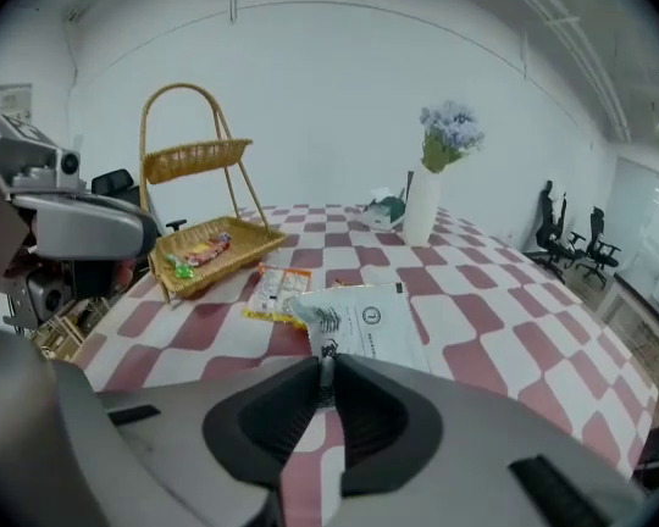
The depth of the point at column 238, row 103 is 84.9 cm.
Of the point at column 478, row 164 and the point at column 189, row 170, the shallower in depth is the point at column 189, row 170.
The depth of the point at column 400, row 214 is 53.2 cm.
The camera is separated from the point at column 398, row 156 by 112.7 cm.
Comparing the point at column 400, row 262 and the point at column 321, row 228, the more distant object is the point at column 321, row 228.
